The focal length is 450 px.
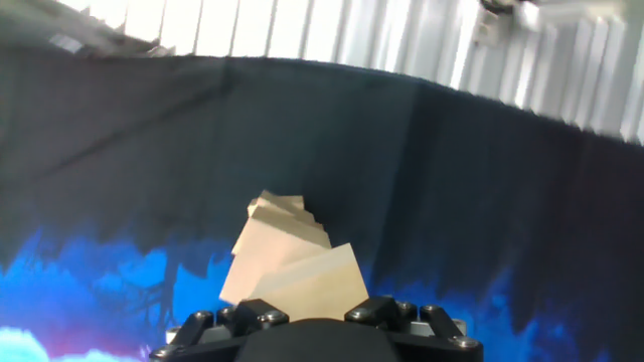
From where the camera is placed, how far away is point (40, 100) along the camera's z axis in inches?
20.30

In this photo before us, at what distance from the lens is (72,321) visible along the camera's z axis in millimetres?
543

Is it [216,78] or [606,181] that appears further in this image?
[606,181]

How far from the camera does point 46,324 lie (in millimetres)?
541

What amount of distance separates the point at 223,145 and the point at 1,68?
26.0 centimetres

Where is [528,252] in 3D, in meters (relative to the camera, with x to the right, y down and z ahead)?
(0.250, 0.094, 0.560)

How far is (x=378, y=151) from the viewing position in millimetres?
539

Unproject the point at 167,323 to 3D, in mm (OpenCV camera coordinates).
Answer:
(-189, 176, 548)

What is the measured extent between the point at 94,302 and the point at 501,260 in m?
0.492

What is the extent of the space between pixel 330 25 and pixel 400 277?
311 mm

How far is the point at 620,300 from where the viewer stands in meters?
0.571

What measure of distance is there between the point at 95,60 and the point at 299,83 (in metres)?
0.230

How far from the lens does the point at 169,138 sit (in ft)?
1.728

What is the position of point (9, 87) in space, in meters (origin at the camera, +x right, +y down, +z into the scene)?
(-0.355, -0.100, 0.512)

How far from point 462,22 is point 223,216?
1.187ft

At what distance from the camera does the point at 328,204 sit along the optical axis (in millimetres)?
542

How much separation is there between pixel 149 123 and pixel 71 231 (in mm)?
157

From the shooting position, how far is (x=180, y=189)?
1.749 ft

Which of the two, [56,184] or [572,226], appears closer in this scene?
[56,184]

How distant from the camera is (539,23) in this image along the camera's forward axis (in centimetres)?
35.8

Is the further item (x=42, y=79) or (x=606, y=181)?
(x=606, y=181)
